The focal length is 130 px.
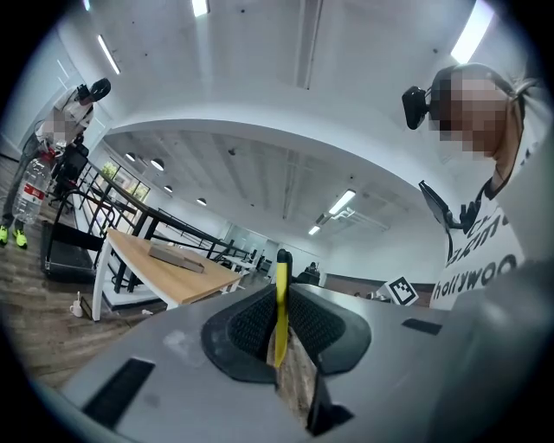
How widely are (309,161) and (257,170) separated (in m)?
1.79

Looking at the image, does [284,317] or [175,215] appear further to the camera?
[175,215]

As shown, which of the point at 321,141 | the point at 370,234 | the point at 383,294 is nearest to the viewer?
the point at 383,294

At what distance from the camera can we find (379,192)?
2.61 m

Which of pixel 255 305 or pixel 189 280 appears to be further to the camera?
pixel 189 280

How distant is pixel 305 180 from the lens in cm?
358.8

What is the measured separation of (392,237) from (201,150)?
21.653ft

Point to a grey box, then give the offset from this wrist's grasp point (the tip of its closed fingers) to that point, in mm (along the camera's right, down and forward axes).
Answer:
[177, 257], offset (-709, 200, 635)

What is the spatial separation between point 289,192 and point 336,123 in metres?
3.37

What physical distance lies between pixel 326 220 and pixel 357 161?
3082mm

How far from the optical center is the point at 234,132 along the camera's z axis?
130.7 cm

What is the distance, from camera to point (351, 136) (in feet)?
3.49

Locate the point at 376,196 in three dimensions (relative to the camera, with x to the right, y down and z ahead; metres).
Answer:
(2.287, -0.564, 2.667)

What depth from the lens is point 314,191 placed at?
386.3 centimetres

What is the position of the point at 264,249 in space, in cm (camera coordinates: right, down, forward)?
(-77.4, 150.2, 662.0)

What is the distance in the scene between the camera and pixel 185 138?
3517 millimetres

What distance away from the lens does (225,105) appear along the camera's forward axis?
1224 mm

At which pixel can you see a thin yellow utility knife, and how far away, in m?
[280,302], 0.103 m

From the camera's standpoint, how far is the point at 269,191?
493.2 cm
